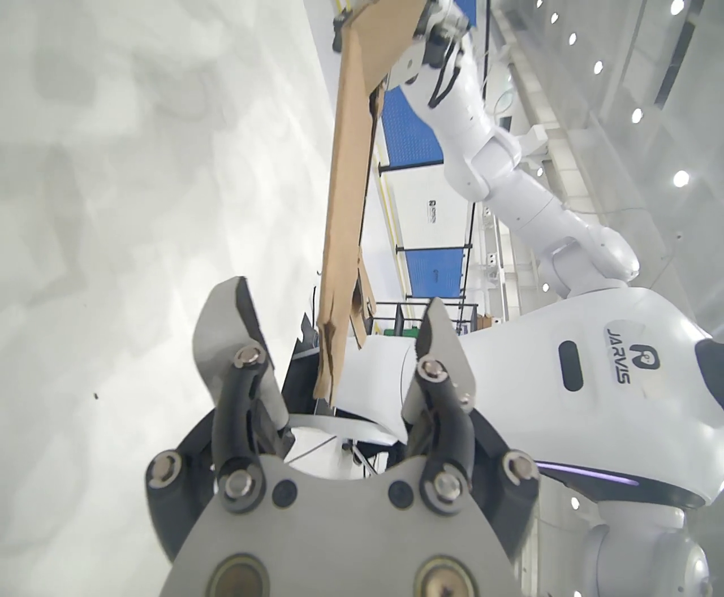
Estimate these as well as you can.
Input: Is the separation between the spot seen at [141, 225] and the camera under 10 centimeters?
Output: No.
Input: what is distance of point [548, 99] to the camera
I need it in centimeters. Roughly is fine.
Output: Approximately 470 centimeters.
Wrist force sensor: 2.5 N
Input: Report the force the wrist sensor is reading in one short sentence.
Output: The wrist force sensor reads 2.5 N.
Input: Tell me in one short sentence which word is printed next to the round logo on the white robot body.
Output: The word JARVIS is printed next to the round logo.
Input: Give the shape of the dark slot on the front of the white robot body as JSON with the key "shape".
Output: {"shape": "rounded rectangle"}
Input: Camera distance of point [179, 180], in centimeters? Roughly is fine.
Output: Approximately 24 centimeters.
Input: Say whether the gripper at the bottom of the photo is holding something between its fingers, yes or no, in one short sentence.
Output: No, the gripper's fingers are open and apart.
